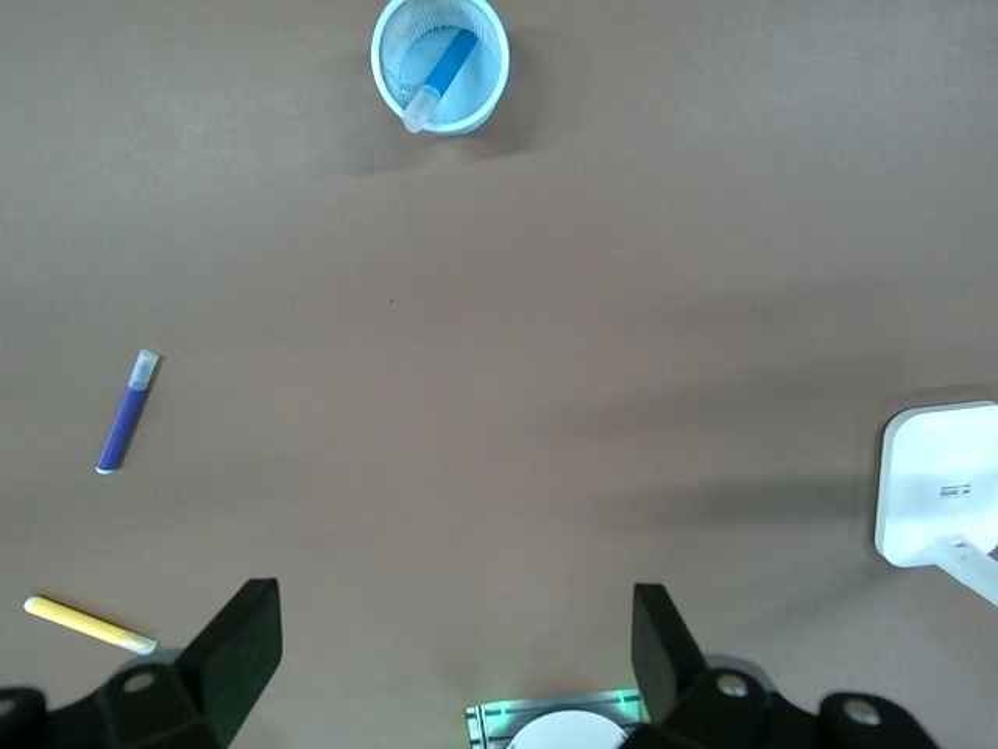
[INFO] planar gripper move to the pale blue translucent plastic cup near column 409, row 56: Left by 6 cm; up by 27 cm.
[INFO] the pale blue translucent plastic cup near column 409, row 56 forward distance from tips along the approach axis: 34 cm.
